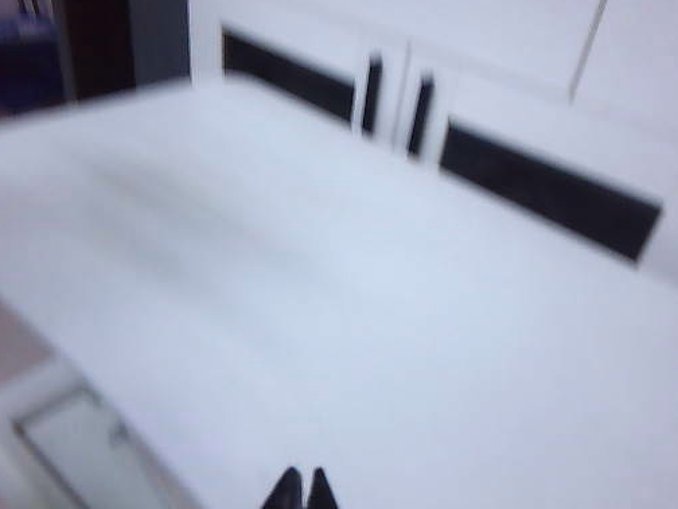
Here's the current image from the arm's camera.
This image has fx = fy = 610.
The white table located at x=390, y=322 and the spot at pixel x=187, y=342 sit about 15.7cm from each other.
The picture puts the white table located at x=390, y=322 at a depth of 49.2cm.
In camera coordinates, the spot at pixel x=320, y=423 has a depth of 40.4cm.
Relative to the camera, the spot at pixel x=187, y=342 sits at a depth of 45.0cm.
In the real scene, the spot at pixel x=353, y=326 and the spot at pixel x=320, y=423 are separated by 9.8cm, point to point.
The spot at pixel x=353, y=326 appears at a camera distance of 48.3cm.
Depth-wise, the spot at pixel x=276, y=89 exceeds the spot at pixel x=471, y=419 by 47.7cm.
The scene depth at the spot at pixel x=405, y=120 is 76.9cm.
